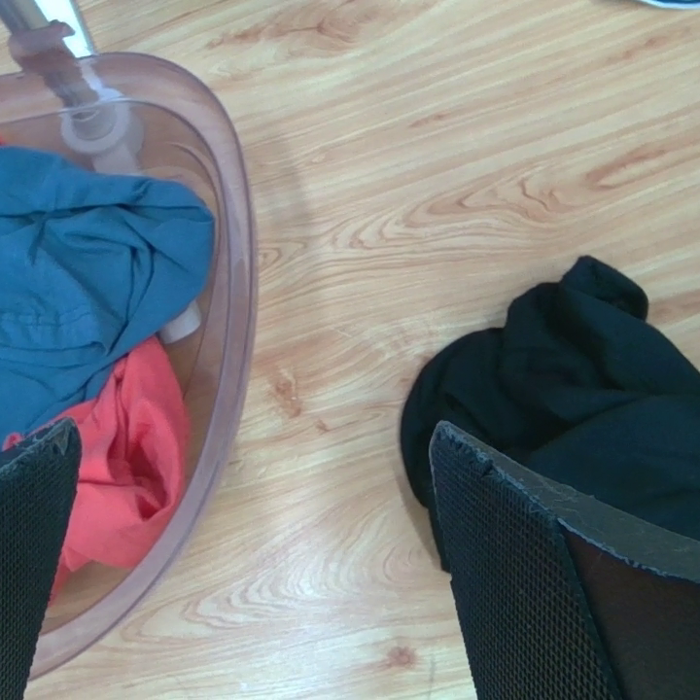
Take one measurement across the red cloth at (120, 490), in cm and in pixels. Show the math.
Real span: about 12.3 cm
Edge pixels: (119, 567), (124, 357)
Span in pixels = sqrt((124 - 119)^2 + (567 - 357)^2) = 210 px
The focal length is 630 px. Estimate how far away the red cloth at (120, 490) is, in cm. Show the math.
Depth = focal length * real span / span in pixels = 630 * 12.3 / 210 = 36.9 cm
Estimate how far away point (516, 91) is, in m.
0.431
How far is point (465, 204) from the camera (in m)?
0.420
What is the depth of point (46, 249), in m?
0.416
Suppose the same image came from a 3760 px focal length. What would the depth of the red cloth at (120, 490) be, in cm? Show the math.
Depth = focal length * real span / span in pixels = 3760 * 12.3 / 210 = 220.2 cm
